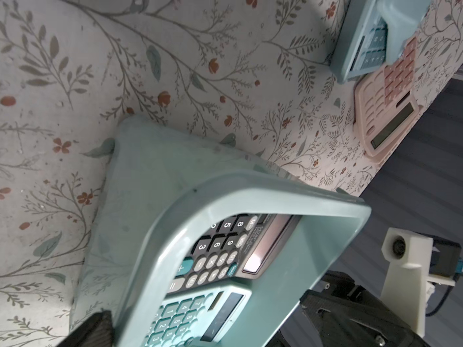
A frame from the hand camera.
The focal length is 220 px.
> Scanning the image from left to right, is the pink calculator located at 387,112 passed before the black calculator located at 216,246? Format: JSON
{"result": "no"}
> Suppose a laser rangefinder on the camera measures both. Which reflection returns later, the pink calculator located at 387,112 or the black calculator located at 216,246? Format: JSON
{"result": "the pink calculator"}
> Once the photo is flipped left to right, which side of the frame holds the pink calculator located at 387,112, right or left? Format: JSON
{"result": "left"}
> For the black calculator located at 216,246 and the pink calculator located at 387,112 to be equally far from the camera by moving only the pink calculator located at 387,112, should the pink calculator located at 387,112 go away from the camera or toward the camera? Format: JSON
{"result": "toward the camera"}
